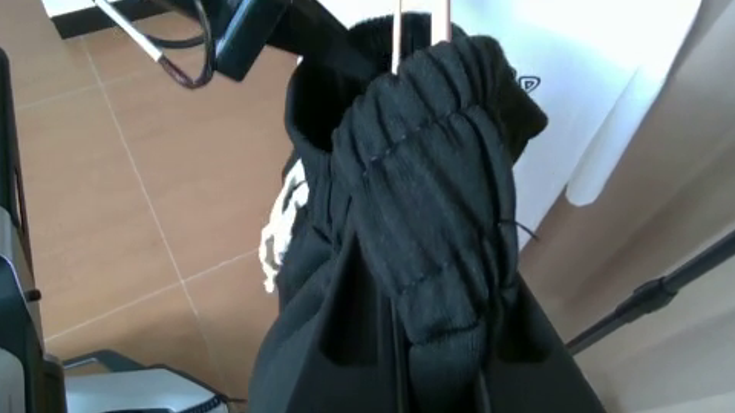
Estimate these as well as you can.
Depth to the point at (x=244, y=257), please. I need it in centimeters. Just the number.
143
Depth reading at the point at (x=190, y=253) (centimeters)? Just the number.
141
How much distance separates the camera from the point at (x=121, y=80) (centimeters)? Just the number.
173
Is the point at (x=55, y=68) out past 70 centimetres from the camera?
yes
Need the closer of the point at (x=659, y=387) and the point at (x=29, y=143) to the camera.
point at (x=659, y=387)
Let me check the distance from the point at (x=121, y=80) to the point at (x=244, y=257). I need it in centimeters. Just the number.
81
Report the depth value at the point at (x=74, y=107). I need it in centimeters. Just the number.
164
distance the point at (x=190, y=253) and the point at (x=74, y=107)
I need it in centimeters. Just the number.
67
